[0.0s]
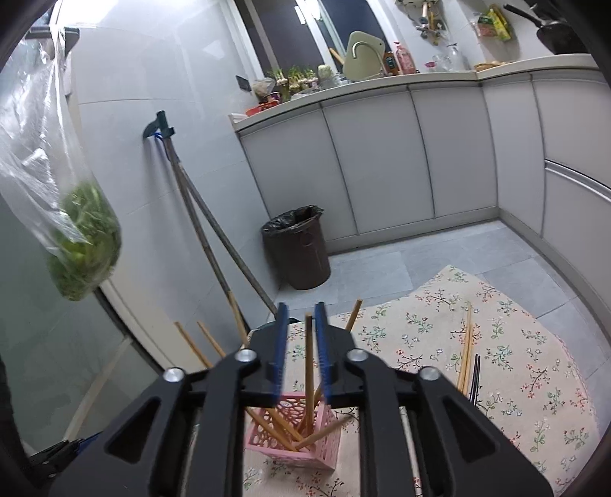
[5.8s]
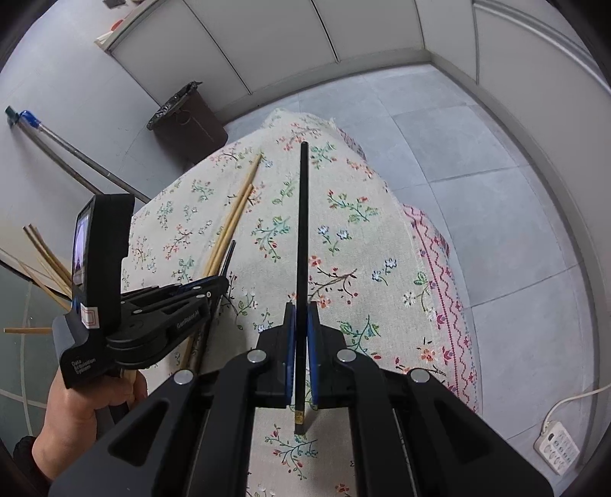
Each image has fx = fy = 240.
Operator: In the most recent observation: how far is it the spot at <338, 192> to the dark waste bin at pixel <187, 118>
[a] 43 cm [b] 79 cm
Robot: [b] 79 cm
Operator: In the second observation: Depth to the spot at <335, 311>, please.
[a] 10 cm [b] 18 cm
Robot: [b] 18 cm
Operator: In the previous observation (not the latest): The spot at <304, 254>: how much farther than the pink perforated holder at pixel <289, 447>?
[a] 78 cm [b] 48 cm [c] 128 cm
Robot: [a] 78 cm
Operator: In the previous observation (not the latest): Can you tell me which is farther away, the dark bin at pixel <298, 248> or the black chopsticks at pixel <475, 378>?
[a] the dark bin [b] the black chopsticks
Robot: [a] the dark bin
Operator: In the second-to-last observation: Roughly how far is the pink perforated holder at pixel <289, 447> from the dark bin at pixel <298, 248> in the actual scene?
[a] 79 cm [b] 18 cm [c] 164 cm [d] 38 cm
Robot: [a] 79 cm
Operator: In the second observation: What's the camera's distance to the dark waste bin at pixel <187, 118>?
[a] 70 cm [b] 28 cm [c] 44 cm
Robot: [a] 70 cm
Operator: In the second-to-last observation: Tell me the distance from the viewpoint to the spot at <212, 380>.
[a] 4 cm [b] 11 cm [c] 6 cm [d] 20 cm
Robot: [c] 6 cm
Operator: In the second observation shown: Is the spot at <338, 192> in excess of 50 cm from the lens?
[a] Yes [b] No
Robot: [b] No
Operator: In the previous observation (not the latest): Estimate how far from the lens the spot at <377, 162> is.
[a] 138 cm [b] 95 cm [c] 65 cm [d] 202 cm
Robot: [b] 95 cm
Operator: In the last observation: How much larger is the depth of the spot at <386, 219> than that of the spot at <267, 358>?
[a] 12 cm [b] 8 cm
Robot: [a] 12 cm
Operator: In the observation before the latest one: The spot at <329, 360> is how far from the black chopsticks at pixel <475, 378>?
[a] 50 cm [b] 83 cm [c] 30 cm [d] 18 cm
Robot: [c] 30 cm
